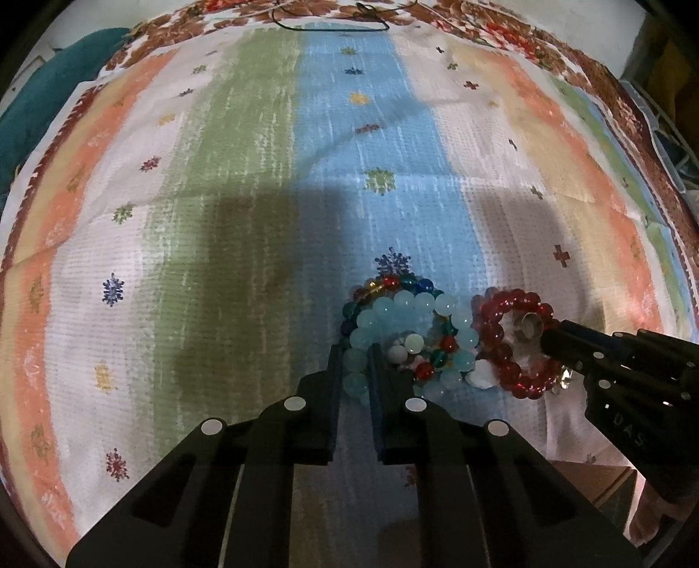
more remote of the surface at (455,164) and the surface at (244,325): The surface at (455,164)
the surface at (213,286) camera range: 13.5 centimetres
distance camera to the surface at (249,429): 7.1 centimetres
